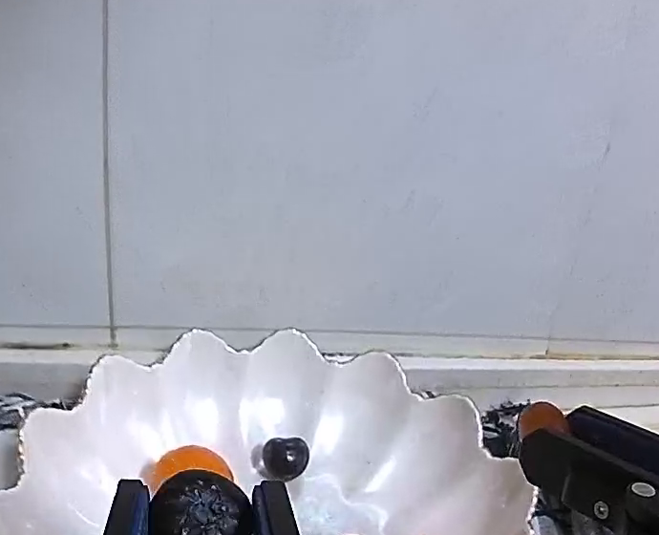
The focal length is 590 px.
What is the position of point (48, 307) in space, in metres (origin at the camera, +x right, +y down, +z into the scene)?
(-0.183, 0.023, 0.352)

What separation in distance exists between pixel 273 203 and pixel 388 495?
0.630ft

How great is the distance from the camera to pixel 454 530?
313 millimetres

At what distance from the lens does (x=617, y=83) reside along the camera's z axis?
36.3 cm

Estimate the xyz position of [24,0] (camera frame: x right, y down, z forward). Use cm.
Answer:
(-15.4, -15.2, 26.4)

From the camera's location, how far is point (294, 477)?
343mm

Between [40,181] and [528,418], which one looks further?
[40,181]

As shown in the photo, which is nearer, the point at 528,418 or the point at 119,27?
the point at 528,418

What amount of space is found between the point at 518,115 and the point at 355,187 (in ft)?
0.391

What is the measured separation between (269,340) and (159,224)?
0.337ft

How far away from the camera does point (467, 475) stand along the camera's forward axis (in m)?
0.329

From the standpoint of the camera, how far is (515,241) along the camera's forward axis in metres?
0.406

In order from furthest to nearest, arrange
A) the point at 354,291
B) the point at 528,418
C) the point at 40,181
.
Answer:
the point at 354,291 → the point at 40,181 → the point at 528,418

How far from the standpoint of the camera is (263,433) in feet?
1.182

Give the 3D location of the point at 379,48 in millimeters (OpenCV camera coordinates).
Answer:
(33, -126, 324)

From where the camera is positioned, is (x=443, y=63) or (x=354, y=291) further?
(x=354, y=291)

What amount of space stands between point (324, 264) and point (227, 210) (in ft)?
0.241

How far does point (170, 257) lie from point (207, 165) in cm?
6.5

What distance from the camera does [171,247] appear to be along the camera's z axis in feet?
1.162

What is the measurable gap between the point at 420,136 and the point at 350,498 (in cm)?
22.5

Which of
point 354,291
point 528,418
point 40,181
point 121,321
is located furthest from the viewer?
point 354,291

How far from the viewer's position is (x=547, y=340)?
18.08 inches

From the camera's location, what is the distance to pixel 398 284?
403 millimetres
